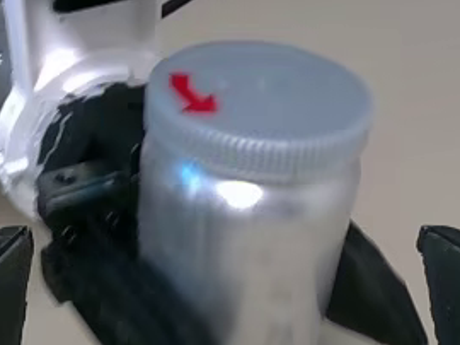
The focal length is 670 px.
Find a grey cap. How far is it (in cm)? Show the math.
Position in the image: (259, 110)
Edges: (147, 101), (370, 120)
Size in pixels = sqrt((370 - 147)^2 + (120 - 101)^2) = 224 px
True size ≈ 4.8 cm
Distance = focal length * true size / size in pixels = 670 * 4.8 / 224 = 14.4 cm
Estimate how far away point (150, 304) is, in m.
0.163
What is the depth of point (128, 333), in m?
0.163
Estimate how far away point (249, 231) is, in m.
0.146
